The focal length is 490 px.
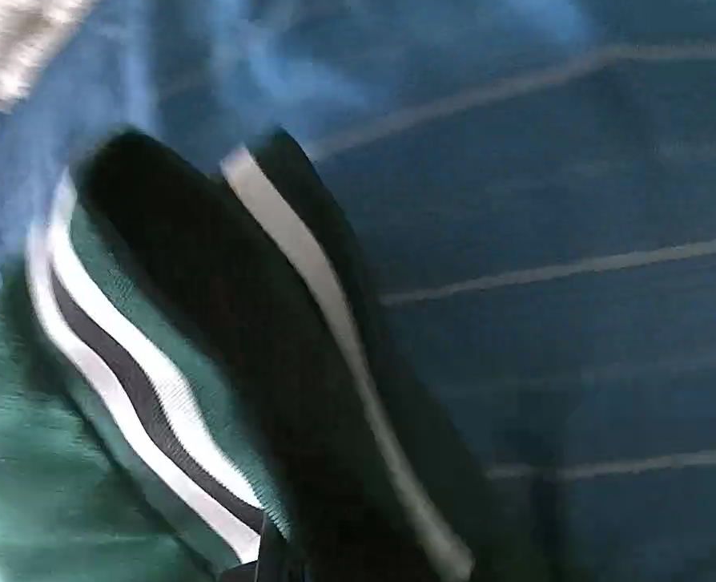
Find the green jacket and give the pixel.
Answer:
(75, 494)

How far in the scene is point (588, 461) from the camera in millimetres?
151

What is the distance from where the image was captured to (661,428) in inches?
5.51

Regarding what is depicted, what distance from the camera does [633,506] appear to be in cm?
14.3

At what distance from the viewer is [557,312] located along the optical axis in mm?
158

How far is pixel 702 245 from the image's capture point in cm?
13.5

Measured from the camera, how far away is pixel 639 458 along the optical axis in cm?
14.3

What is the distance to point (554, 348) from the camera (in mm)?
158
